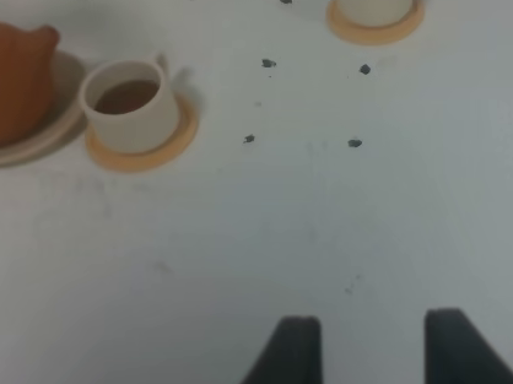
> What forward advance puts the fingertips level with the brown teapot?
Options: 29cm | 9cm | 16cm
29cm
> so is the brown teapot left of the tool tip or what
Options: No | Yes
Yes
